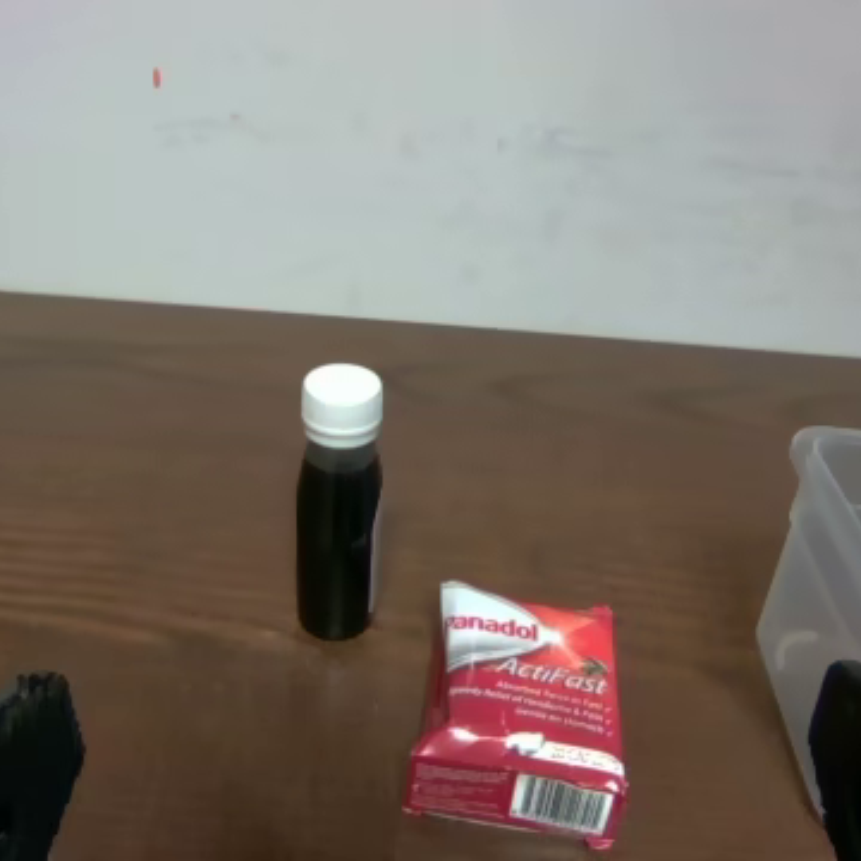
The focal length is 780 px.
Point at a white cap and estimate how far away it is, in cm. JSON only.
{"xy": [343, 391], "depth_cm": 28.0}
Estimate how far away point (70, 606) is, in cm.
33.1
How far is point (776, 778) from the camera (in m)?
0.284
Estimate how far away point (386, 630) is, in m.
0.332
